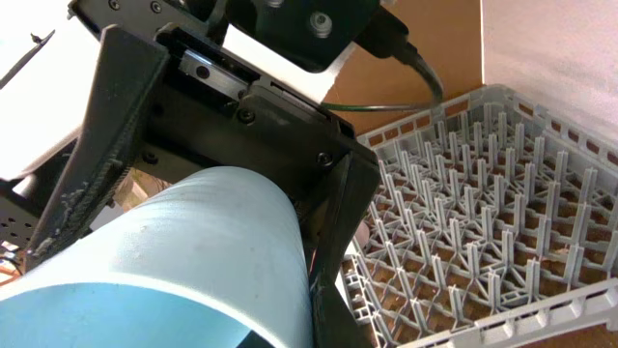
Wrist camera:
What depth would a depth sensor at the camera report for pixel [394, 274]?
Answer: Roughly 54.9cm.
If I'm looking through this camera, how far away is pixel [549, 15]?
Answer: 61.1cm or so.
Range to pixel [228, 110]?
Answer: Approximately 13.9cm.
